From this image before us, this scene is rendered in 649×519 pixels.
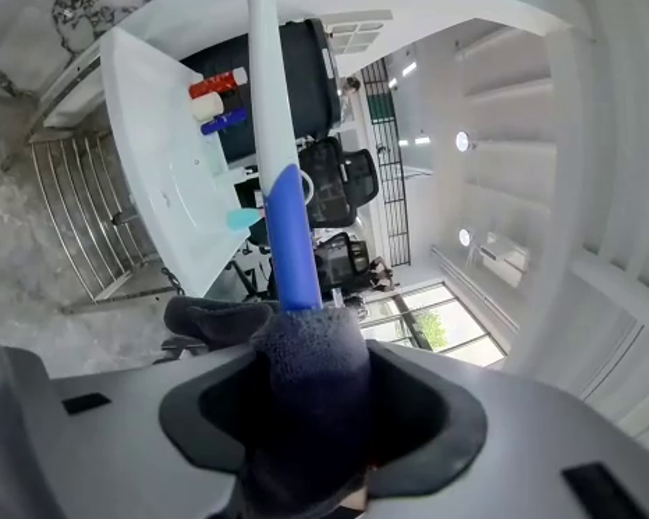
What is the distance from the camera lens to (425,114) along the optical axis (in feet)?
13.629

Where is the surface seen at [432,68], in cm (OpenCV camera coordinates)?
(253.9, -435.1, 341.6)

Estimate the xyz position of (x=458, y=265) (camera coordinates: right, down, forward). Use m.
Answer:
(3.565, 0.208, 5.080)

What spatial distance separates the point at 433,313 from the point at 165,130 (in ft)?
18.640

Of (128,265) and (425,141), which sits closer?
(128,265)

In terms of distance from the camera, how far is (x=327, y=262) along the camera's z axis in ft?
5.749

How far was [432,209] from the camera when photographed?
17.989ft

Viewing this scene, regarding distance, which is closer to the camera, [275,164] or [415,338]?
[275,164]

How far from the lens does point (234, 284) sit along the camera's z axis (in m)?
1.639

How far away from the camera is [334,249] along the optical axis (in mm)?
1738

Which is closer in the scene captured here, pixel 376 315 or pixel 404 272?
pixel 376 315

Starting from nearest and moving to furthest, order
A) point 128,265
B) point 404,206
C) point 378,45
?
point 128,265 → point 378,45 → point 404,206

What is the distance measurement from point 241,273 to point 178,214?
1.087 metres

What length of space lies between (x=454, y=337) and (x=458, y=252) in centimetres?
248.2

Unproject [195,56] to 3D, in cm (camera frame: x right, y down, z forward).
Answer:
(-54.0, -82.3, 55.4)

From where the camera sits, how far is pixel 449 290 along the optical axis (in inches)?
205.11

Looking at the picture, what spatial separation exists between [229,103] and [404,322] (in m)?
5.288

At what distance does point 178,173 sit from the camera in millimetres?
502

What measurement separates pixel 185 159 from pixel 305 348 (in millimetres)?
708

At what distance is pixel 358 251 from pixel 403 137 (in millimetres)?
4474

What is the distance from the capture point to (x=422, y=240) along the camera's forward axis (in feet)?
19.560

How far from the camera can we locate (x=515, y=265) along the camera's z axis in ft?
12.056

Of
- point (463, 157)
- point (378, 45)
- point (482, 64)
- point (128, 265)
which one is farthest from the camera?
point (463, 157)
